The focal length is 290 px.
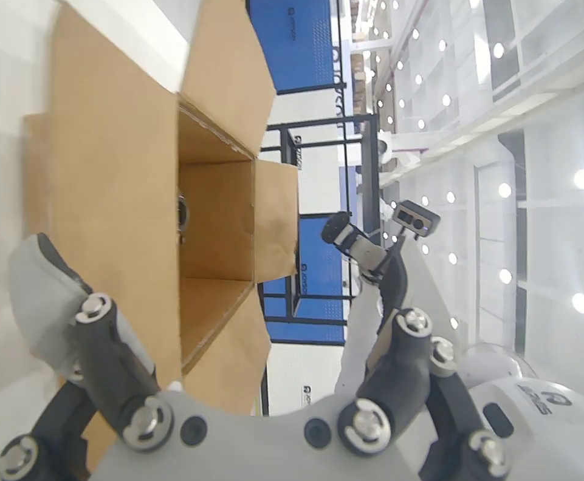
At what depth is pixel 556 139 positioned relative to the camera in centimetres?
404.4

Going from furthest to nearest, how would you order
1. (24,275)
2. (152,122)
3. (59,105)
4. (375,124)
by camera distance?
(375,124) → (152,122) → (59,105) → (24,275)

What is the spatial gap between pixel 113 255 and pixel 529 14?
5.643 m

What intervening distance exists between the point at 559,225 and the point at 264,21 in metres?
4.634

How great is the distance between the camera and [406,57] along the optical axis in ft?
17.964

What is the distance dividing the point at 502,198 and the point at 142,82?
582.7 centimetres

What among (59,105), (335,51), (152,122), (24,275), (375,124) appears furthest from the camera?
(335,51)

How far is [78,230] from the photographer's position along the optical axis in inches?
4.68

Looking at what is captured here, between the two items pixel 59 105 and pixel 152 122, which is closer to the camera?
pixel 59 105

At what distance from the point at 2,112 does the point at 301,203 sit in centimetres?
323.6

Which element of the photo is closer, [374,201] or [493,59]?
[374,201]

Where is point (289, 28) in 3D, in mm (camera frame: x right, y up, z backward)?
(-14, 2443, -3198)

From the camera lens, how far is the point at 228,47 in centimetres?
26.4

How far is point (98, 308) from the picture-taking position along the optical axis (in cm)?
7.2

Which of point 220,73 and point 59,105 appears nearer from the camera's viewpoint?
point 59,105

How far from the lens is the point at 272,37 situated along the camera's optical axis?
127.12 inches

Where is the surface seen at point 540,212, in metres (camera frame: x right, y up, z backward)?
(3.515, 0.391, -4.340)

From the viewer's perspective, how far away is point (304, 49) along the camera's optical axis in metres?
3.209

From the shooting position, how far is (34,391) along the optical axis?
252mm

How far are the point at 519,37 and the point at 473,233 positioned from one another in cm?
296.9

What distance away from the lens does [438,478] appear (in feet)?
0.223

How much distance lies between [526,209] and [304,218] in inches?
138.84

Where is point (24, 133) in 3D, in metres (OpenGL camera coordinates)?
(-0.249, 0.099, -0.231)
